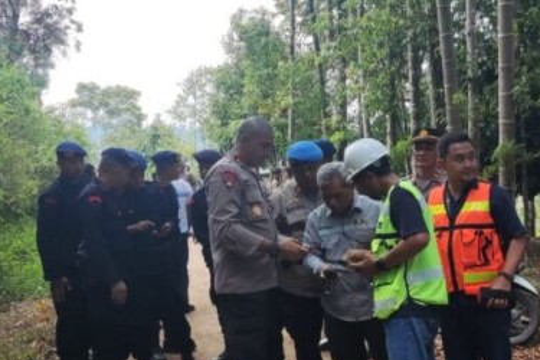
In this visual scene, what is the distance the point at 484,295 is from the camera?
3.43 meters

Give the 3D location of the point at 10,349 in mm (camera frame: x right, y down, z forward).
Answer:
(-2581, 1685, 6110)

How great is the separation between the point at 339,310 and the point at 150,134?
36782 mm

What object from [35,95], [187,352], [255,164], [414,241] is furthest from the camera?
[35,95]

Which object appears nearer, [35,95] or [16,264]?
[16,264]

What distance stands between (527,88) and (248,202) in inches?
279

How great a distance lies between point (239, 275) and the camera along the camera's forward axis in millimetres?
3547

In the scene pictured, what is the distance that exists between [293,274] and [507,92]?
3093mm

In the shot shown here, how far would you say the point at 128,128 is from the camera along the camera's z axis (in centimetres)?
5224

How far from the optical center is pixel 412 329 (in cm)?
307

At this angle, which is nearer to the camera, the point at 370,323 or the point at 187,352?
the point at 370,323

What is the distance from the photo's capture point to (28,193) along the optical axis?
47.9ft

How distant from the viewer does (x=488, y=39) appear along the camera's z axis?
411 inches

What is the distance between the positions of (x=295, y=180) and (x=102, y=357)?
6.09 ft

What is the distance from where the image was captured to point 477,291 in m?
3.52

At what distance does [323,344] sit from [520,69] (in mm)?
6205

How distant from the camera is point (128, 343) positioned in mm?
4549

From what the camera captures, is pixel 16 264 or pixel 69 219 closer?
pixel 69 219

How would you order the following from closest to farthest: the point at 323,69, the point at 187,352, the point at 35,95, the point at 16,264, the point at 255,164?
the point at 255,164 → the point at 187,352 → the point at 16,264 → the point at 323,69 → the point at 35,95

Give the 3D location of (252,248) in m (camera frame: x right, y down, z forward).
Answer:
(-0.10, 0.38, 3.45)

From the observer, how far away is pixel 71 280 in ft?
16.4

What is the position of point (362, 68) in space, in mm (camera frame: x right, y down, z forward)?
(1491, -1805, 9968)

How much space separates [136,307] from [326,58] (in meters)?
8.48
